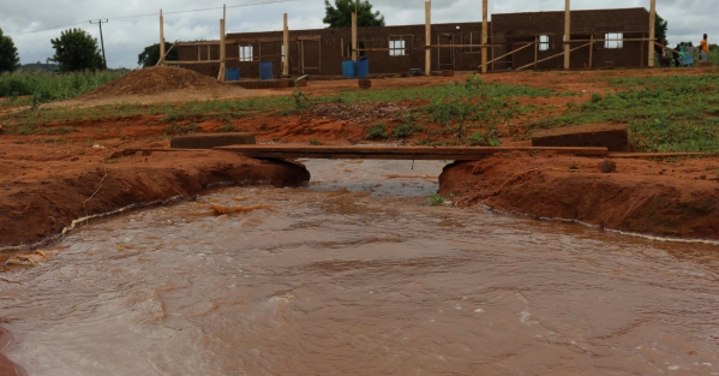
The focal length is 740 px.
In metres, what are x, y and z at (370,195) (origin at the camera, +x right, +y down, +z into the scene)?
(0.15, 0.10, 10.03)

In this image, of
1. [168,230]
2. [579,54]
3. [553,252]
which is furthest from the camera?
[579,54]

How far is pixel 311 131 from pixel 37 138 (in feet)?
18.4

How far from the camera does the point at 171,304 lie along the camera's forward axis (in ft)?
17.1

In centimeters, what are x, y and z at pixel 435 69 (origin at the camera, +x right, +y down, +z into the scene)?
(291, -458, 2857)

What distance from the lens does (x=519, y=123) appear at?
1309cm

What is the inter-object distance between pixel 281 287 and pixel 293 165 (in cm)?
574

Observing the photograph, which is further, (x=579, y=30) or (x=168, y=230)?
(x=579, y=30)

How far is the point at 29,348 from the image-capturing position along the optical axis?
4.41 m

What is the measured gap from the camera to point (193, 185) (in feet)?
31.7

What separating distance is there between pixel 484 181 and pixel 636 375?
5427 millimetres

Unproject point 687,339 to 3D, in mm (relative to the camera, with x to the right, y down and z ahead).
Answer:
(1947, 899, 4434)

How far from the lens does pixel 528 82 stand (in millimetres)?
19364

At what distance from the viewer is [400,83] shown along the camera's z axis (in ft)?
71.9

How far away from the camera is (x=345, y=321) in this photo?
4.85m

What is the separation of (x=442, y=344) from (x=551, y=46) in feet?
82.7

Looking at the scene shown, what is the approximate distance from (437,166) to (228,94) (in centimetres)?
1076

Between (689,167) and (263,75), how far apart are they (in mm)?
21759

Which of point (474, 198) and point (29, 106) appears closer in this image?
point (474, 198)

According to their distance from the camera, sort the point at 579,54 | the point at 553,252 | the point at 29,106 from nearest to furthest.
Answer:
the point at 553,252 → the point at 29,106 → the point at 579,54

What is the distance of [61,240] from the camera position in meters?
7.17

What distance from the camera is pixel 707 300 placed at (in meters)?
5.13
